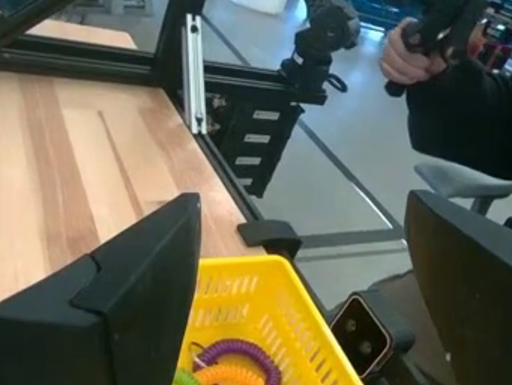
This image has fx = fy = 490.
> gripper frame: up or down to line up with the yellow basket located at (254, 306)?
Down
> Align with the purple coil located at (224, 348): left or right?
Left
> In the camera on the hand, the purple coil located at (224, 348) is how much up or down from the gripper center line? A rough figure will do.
190 millimetres down
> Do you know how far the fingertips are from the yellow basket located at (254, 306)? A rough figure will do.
260 millimetres
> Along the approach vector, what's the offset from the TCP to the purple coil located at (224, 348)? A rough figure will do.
154 millimetres
